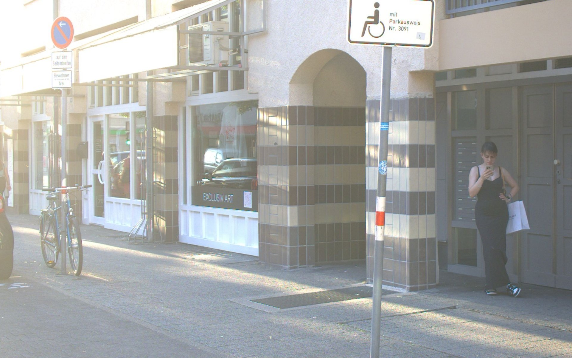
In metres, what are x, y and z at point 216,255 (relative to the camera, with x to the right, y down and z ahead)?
(-1.01, 1.18, 15.12)

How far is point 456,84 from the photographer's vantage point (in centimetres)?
1220

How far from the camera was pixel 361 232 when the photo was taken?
13.6 metres

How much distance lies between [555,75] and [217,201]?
20.1 ft

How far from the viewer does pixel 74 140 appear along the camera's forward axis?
2076 cm

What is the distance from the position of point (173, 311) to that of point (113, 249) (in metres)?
6.10

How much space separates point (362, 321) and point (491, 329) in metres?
1.22

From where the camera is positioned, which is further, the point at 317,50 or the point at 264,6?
the point at 264,6

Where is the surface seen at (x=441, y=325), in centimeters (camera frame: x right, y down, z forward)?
(140, 133, 908)

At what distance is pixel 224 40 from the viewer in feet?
45.2

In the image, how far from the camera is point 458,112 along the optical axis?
40.1 feet

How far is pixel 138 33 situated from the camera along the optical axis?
608 inches

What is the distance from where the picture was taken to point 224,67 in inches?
543

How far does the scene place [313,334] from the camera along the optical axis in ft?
29.0

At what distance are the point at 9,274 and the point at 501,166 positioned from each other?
605 centimetres

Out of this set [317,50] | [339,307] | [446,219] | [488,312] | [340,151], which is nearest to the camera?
[488,312]

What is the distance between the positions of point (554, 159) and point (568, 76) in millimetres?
913

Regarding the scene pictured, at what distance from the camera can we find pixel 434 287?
35.2ft

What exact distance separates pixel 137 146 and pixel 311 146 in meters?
6.44

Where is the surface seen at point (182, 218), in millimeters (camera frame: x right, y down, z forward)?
(-1627, 678, 16314)

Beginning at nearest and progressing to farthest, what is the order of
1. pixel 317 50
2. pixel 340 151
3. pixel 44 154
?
pixel 317 50, pixel 340 151, pixel 44 154

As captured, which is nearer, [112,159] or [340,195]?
[340,195]
